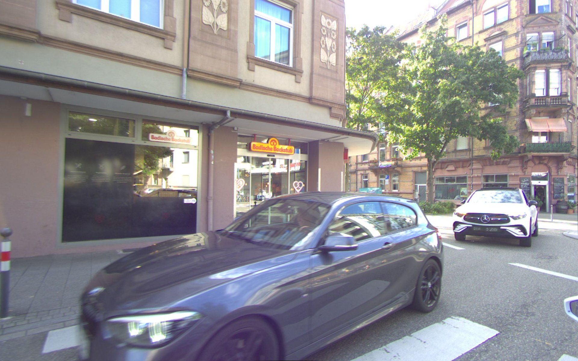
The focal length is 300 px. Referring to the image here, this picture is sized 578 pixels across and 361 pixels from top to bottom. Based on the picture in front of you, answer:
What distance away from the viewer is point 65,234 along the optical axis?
6.11 meters

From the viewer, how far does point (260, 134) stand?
30.5 ft

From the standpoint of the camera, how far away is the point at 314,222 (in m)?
3.92

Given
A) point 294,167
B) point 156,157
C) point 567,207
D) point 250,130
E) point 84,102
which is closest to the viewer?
point 84,102

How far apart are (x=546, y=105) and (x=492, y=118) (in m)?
4.80

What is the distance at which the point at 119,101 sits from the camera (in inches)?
237

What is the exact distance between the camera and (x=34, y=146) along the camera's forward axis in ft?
19.1

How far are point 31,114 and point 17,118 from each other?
0.74ft

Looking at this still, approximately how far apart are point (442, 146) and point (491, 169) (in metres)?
5.02

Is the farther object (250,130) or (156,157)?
(156,157)

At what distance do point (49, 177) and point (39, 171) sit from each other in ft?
0.58

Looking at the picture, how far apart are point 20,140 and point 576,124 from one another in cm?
3743

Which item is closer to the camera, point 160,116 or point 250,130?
point 160,116

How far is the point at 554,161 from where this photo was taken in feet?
77.2

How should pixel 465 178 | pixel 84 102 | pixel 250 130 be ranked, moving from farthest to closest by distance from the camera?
pixel 465 178
pixel 250 130
pixel 84 102

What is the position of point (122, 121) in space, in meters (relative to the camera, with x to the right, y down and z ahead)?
(-4.21, -1.48, 7.41)

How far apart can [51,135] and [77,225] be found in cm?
182

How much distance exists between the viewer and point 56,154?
19.7 ft

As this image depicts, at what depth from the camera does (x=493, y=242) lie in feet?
27.0

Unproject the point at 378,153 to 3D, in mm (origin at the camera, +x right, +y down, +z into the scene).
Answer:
(10883, -3479, 36899)

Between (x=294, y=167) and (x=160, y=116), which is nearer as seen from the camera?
(x=160, y=116)

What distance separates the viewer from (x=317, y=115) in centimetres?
989

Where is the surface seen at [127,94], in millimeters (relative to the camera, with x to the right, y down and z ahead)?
(-3218, -1673, 5828)
